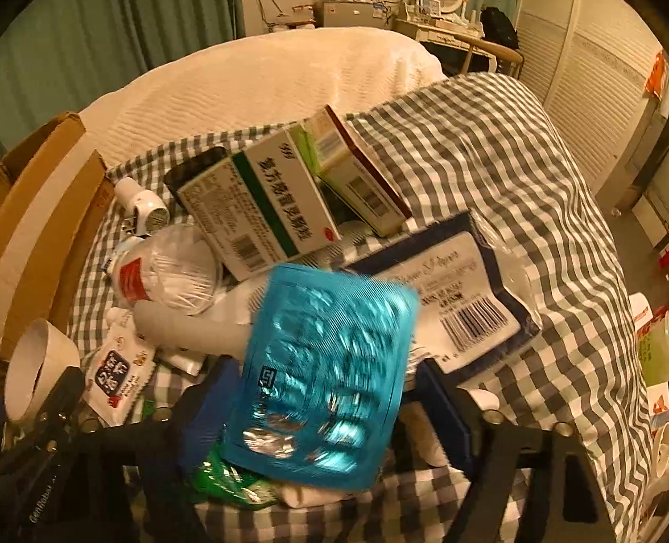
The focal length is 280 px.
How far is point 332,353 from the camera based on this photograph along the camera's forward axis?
0.11 meters

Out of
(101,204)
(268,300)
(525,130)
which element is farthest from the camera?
(101,204)

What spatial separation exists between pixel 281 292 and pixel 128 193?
0.835 feet

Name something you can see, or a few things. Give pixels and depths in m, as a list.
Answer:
- blue blister pack [324,375]: 0.102 m
- green sachet [226,478]: 0.089 m

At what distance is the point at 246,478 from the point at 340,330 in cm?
8.1

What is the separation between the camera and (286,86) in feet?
1.16

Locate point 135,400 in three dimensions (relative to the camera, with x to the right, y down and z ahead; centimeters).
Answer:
(-12.1, 7.7, 12.1)

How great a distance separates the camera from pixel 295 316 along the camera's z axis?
11.4 centimetres

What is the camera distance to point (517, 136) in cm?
20.6

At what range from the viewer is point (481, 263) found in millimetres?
121

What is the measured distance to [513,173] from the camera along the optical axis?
20.6 centimetres

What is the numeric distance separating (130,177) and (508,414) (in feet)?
1.38

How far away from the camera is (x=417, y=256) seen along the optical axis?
13.4 cm

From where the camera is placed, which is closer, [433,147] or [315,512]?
[315,512]

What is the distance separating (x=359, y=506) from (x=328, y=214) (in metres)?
0.17

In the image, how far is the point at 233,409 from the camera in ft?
0.32

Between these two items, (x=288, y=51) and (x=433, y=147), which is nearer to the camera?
(x=433, y=147)

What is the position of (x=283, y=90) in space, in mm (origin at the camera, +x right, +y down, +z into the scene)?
(-74, -277, 349)
